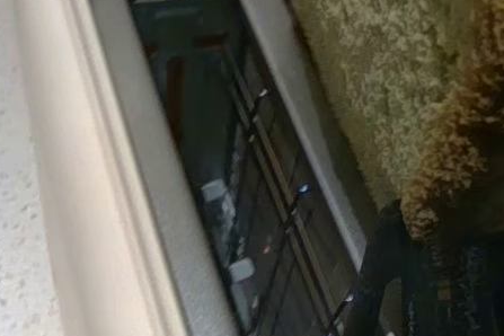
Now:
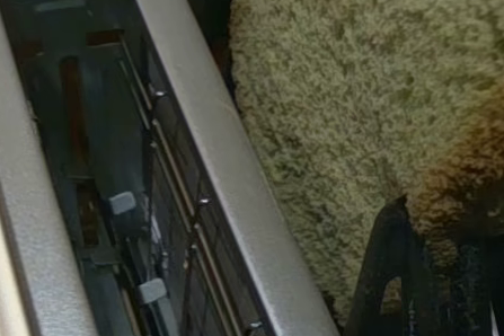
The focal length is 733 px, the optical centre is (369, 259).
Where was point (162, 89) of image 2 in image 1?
[264, 89]
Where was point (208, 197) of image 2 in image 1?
[306, 186]
